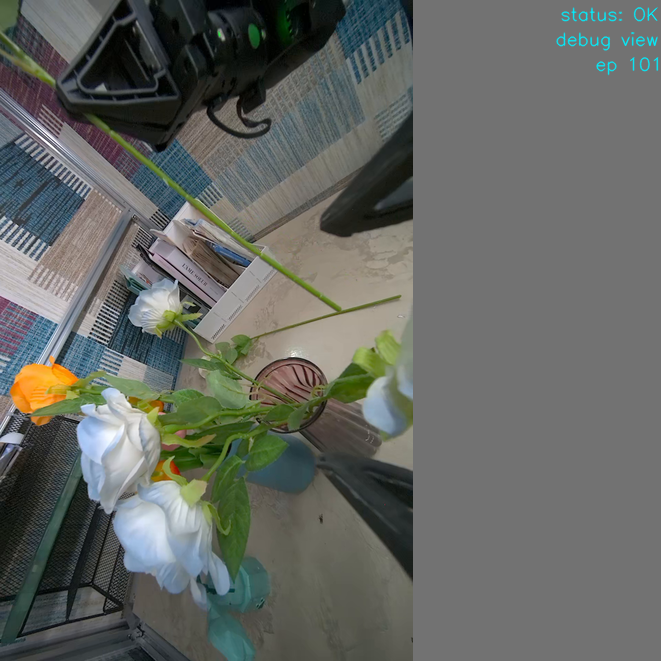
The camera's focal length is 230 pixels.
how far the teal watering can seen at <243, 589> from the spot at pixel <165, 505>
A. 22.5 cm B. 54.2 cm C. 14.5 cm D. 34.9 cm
D
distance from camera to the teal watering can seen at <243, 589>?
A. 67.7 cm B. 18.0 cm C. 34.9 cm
C
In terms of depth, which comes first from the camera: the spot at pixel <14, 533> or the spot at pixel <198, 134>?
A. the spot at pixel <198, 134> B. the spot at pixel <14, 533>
B
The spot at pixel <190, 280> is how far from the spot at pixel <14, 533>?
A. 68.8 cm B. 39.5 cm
A
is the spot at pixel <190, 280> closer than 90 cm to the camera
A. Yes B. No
A
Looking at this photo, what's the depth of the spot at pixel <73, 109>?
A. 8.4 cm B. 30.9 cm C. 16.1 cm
C
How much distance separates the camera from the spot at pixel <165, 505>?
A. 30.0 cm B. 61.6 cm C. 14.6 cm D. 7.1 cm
C
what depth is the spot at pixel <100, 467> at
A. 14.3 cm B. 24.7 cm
A
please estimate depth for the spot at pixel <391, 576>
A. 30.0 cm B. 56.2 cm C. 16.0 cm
A
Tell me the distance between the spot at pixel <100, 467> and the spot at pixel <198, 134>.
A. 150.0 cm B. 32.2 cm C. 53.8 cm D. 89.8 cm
D
